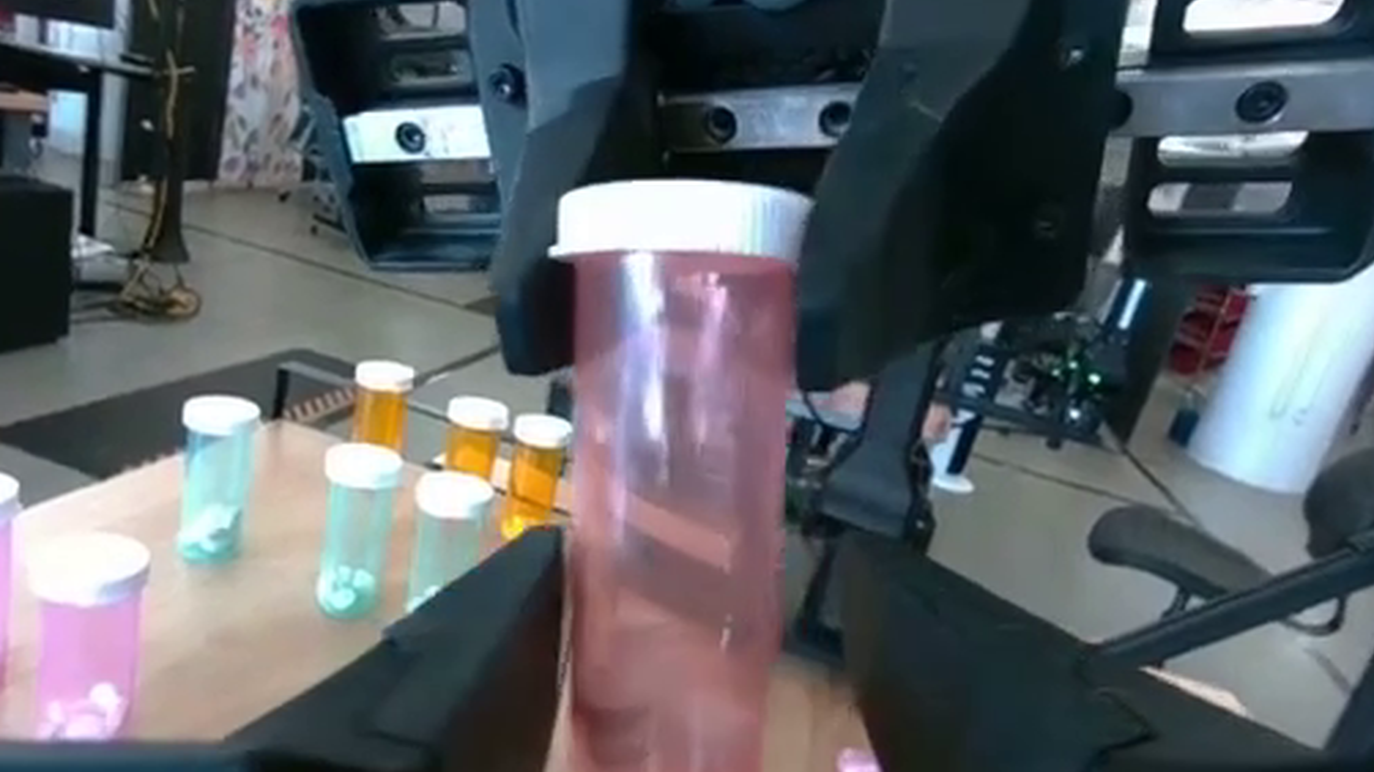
How long is it, the cap @ (682,220)? It may not be in the frame, in which case answer "N/A".
28 mm

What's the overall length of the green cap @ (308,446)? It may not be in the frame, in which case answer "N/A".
N/A

